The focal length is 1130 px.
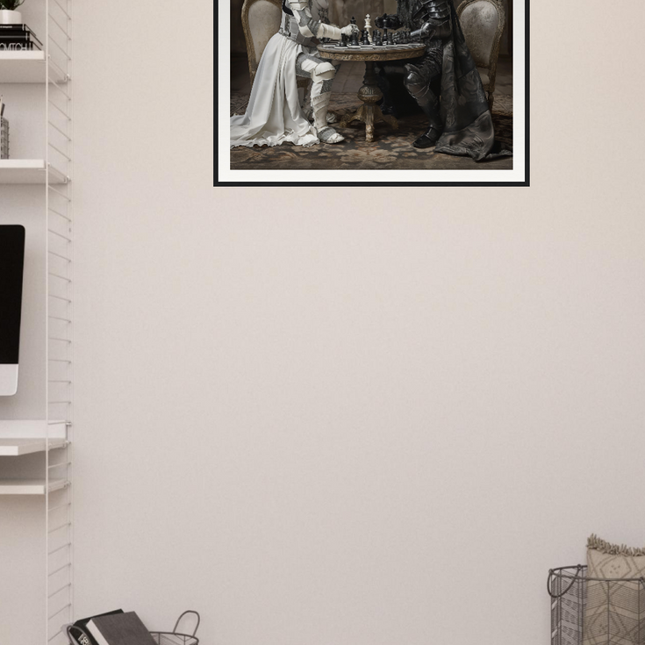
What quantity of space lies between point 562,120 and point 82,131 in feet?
4.41

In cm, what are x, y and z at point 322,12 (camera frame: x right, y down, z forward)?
(0, -87, 318)

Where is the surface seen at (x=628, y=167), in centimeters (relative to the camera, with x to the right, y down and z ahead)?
(85, -43, 312)

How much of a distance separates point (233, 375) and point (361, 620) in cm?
77

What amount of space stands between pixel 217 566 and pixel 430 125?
53.8 inches

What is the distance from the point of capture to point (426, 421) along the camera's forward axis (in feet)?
10.3

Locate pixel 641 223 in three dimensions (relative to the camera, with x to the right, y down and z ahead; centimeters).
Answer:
(89, -28, 312)

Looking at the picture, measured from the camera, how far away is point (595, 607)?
9.45 feet

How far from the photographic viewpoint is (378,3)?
10.4 feet

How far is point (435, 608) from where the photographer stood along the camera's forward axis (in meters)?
3.11

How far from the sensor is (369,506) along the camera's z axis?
3.13 m

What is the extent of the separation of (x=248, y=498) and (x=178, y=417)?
30 centimetres

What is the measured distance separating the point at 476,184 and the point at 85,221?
3.61 feet

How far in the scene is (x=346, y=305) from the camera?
3.16 metres

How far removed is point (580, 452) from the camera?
311cm

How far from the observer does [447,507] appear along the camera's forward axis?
10.2ft

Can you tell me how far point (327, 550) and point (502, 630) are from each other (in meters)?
0.53

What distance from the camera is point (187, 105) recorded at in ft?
10.4
